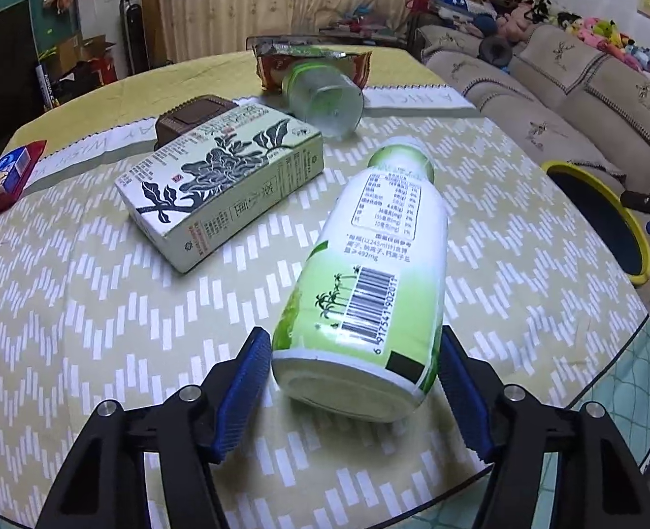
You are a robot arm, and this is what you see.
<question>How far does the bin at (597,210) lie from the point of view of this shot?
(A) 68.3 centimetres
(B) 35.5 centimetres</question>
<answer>(B) 35.5 centimetres</answer>
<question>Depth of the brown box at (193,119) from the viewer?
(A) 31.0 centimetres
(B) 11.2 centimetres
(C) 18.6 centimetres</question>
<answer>(C) 18.6 centimetres</answer>
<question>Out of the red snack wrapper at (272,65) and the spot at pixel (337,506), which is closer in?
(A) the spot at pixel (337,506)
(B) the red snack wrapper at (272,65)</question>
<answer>(A) the spot at pixel (337,506)</answer>
